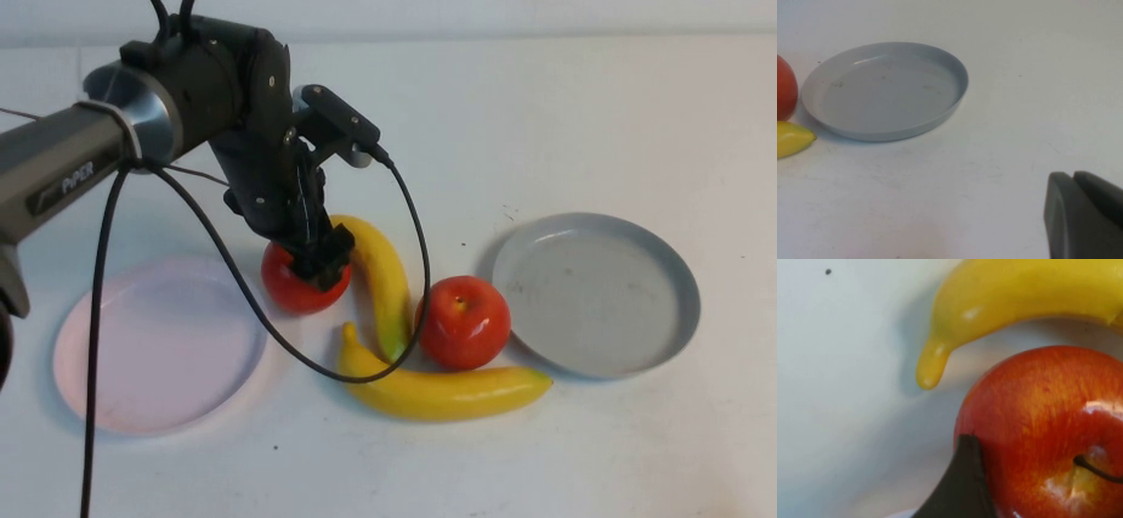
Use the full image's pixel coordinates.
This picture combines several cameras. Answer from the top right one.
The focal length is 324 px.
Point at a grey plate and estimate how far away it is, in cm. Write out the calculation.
Position in the image: (885, 89)
Edge pixels: (802, 101), (967, 83)
Apparent span = sqrt((967 - 802)^2 + (101 - 83)^2) = 166 px
True span: about 18.1 cm
Depth = focal length * true span / apparent span = 324 * 18.1 / 166 = 35.3 cm
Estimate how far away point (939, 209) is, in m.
0.261
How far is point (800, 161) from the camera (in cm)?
30.0
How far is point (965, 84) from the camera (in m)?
0.374
